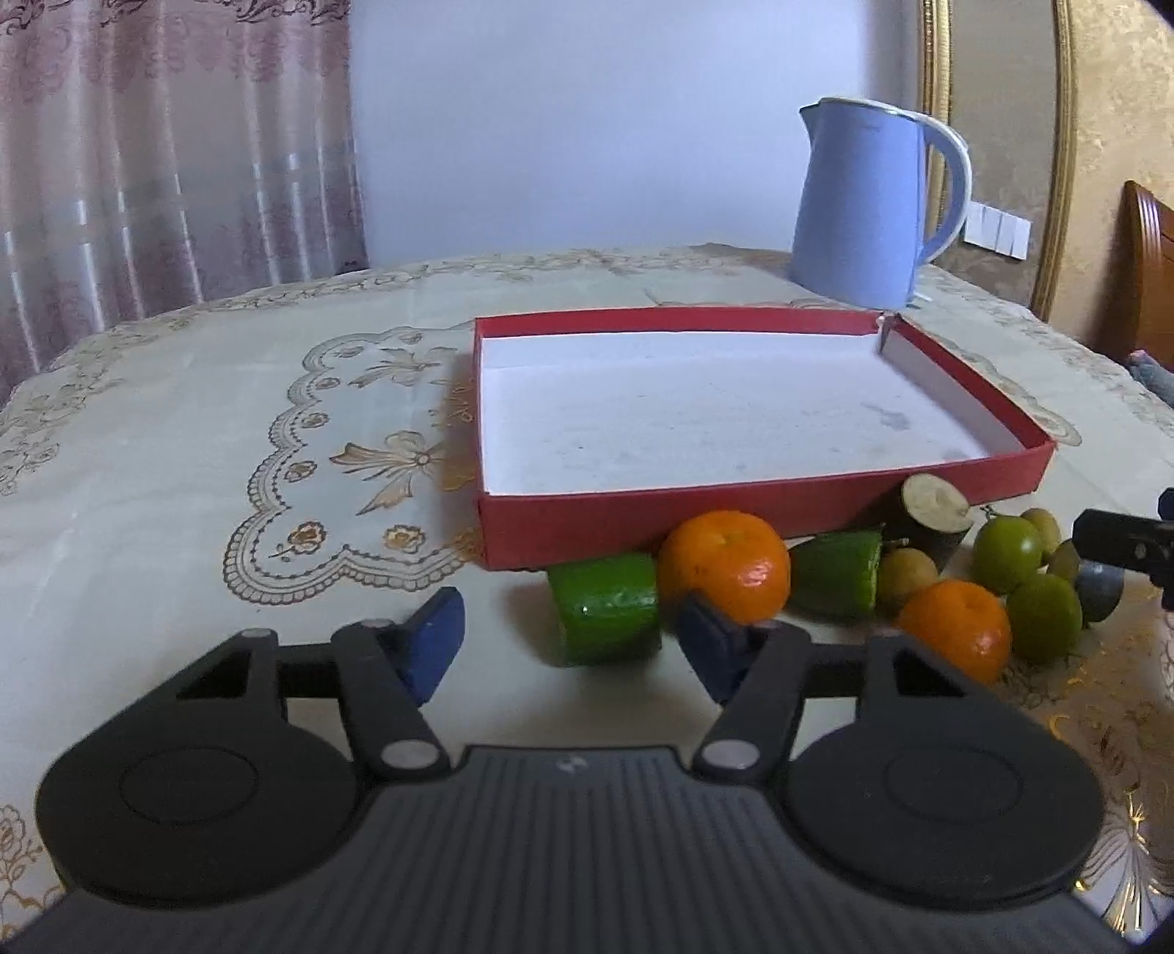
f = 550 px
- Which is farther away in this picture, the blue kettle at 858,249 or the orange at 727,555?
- The blue kettle.
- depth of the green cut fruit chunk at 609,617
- 15.3 centimeters.
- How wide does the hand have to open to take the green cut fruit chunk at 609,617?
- 2.9 centimeters.
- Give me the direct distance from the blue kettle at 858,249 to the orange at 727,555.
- 48.9 centimeters.
